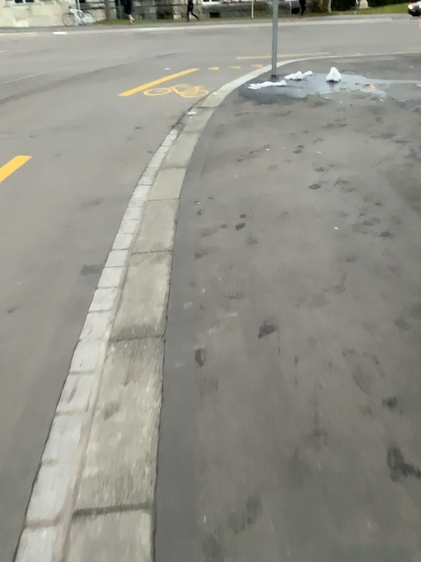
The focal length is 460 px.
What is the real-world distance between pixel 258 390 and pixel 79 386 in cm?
73

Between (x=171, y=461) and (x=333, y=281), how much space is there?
129 centimetres

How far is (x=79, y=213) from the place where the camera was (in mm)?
3342

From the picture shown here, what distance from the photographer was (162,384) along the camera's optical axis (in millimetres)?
1832

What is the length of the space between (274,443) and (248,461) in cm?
11

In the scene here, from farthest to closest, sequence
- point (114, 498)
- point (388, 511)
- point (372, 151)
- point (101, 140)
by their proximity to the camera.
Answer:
point (101, 140) > point (372, 151) > point (114, 498) > point (388, 511)

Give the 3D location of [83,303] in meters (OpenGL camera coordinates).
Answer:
(-0.65, -0.14, -2.38)

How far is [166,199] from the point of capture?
343cm

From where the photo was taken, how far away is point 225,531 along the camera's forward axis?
132cm

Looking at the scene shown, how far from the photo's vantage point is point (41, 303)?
2393 millimetres

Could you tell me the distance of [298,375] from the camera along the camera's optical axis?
6.00ft

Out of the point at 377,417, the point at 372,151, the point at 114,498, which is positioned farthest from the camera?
the point at 372,151

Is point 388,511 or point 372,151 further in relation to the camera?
point 372,151

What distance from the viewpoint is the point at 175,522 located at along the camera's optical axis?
1.35m

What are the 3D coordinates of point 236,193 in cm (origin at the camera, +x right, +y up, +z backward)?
(20, 61, -347)

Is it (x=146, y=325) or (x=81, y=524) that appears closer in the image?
(x=81, y=524)

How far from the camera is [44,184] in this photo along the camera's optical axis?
12.6 ft

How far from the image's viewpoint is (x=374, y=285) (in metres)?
2.34

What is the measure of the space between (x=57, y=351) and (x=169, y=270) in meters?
0.76

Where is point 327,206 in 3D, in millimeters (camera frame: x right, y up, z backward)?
(809, 473, -3195)

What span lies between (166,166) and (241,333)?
2403 mm

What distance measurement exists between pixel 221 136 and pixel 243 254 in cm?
249

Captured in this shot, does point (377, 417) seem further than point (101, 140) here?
No
